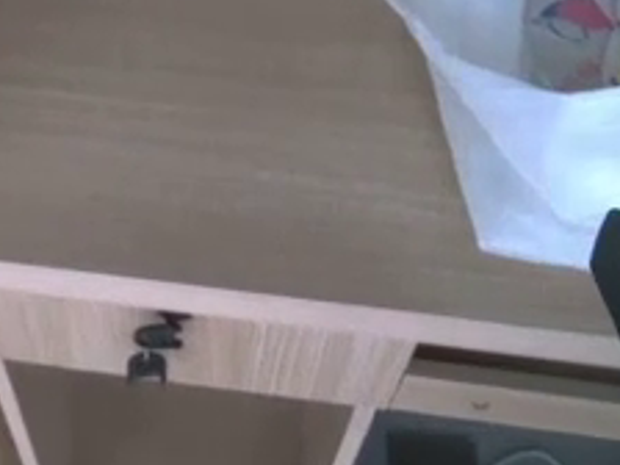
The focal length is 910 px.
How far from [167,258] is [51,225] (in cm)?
6.9

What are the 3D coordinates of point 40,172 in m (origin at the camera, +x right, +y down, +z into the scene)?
(-0.157, -0.034, 0.524)

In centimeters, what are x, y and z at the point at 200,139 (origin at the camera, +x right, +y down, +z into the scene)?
(-6.6, -5.4, 55.5)

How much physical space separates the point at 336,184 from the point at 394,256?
5.8 centimetres

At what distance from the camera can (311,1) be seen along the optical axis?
64.5 cm

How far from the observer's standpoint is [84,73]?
577 millimetres

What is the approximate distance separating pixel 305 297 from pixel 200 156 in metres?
0.113

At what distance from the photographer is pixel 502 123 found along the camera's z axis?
0.497 m

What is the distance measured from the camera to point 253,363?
0.582 meters

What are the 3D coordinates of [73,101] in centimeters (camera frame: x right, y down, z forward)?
(-14.6, -8.1, 56.1)

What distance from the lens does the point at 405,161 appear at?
56.6 cm

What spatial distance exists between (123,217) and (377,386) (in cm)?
20.1

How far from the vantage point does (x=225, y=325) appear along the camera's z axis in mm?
545

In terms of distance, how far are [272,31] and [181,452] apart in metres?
0.582

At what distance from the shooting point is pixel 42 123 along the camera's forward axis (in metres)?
0.548

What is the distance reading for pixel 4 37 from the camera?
23.15 inches

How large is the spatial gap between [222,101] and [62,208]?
0.127 metres

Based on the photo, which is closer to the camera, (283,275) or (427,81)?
(283,275)

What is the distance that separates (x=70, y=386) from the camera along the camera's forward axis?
977 millimetres
